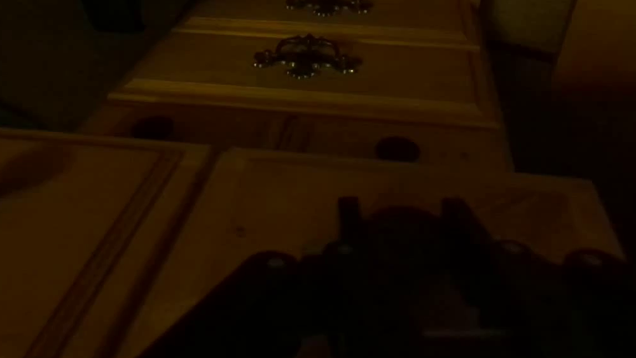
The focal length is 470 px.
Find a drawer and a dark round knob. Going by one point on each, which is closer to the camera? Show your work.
Drawer: pixel (465, 147), depth ≈ 36.9 cm
Dark round knob: pixel (397, 149), depth ≈ 33.4 cm
Depths: 33.4 < 36.9
Closer: dark round knob
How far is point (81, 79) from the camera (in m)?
0.904
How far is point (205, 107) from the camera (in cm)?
41.7
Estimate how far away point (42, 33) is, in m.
0.851
